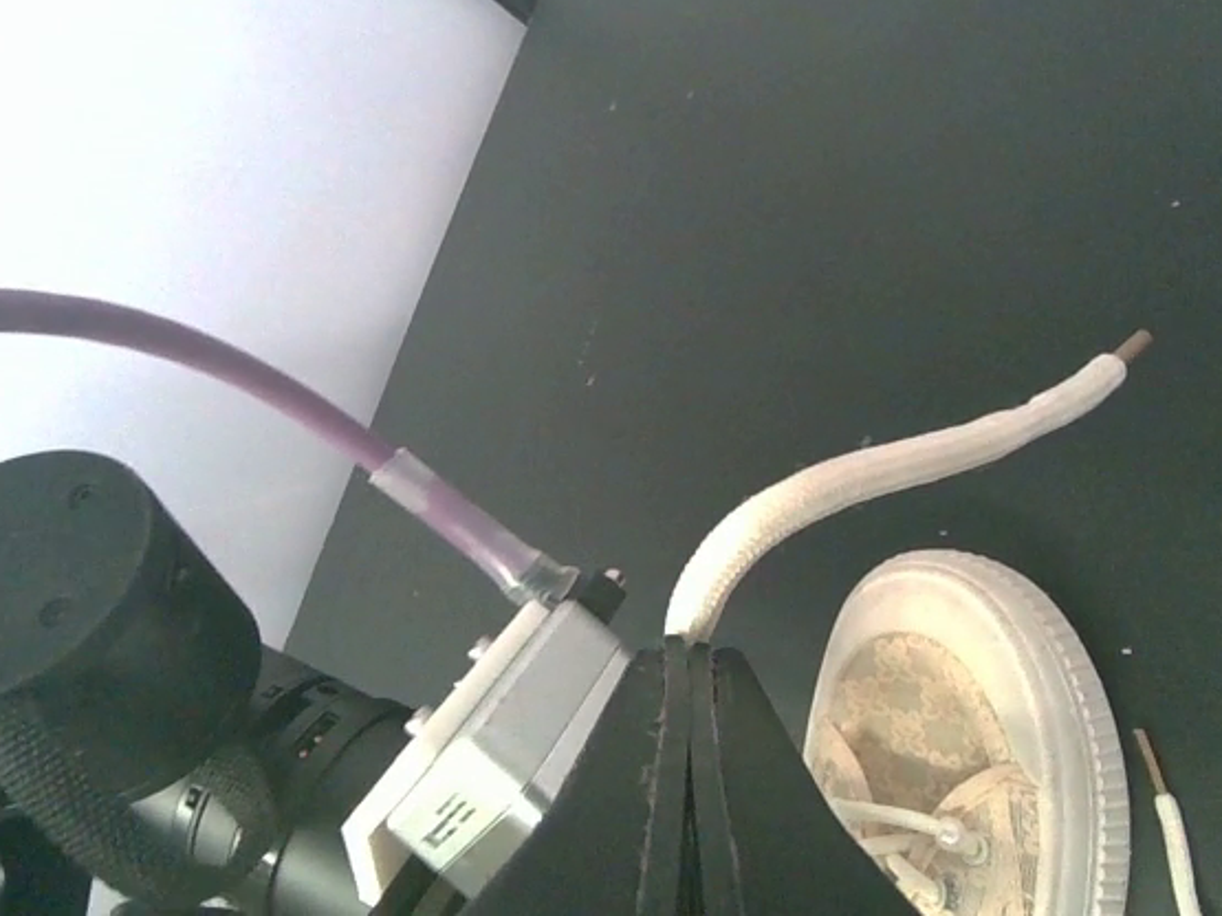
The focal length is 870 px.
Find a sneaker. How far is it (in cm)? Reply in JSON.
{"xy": [965, 756], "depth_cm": 27.3}
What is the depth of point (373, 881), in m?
0.172
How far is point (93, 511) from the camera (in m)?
0.173
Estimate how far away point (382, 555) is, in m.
0.640
